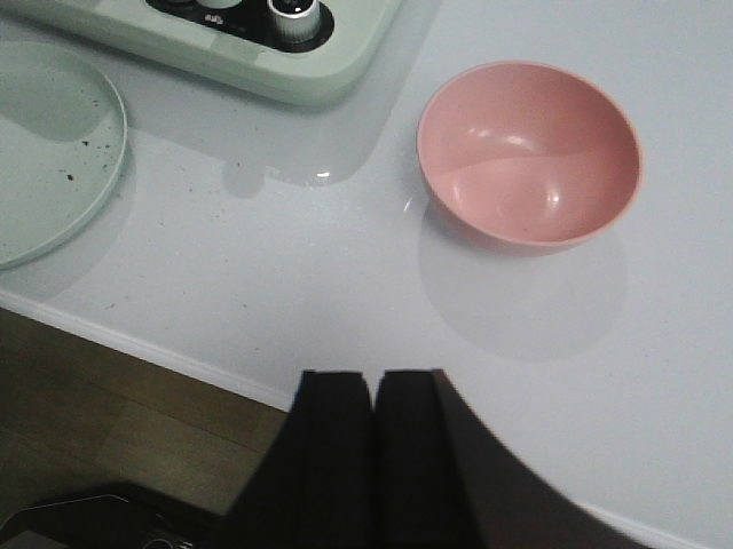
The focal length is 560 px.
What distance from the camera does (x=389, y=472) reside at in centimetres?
8.3

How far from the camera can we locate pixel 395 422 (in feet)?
0.306

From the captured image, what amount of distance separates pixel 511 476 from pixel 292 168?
0.344 m

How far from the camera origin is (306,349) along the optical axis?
34.5cm

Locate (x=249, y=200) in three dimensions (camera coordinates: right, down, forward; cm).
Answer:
(-7.8, -4.2, 38.7)

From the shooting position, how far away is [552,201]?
14.87 inches

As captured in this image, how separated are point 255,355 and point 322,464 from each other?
268 mm

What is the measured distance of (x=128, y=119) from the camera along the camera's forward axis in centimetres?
41.2

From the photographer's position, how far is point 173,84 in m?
0.427

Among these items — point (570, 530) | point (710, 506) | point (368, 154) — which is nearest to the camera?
point (570, 530)

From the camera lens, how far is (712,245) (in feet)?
1.266

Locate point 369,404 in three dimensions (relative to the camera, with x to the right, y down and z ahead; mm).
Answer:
(1, 25, 100)

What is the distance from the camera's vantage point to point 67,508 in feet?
3.047

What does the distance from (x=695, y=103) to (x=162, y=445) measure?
1040mm

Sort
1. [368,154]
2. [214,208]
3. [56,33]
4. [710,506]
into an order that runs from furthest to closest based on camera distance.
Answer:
1. [56,33]
2. [368,154]
3. [214,208]
4. [710,506]

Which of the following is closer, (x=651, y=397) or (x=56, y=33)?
(x=651, y=397)

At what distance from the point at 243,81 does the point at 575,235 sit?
9.41 inches

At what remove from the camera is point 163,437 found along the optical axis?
1105 millimetres

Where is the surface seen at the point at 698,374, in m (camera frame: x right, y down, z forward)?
(0.204, 0.069, 0.347)

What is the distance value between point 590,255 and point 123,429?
1015 millimetres

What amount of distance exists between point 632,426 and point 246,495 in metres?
0.316

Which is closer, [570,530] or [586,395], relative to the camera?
[570,530]

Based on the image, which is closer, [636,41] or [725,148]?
[725,148]
